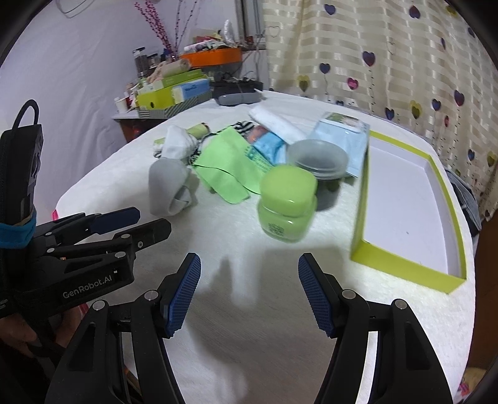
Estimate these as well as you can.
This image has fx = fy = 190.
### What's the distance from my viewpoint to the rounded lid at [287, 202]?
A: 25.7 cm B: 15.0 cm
B

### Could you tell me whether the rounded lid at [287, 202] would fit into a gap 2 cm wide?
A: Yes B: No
B

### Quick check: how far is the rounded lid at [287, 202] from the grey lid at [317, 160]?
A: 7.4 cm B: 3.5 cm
A

